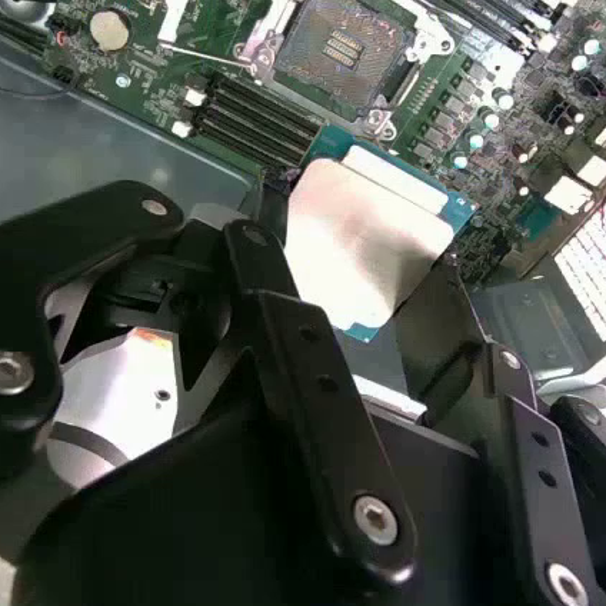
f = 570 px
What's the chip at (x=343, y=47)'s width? I'd put it at 5.3 centimeters.
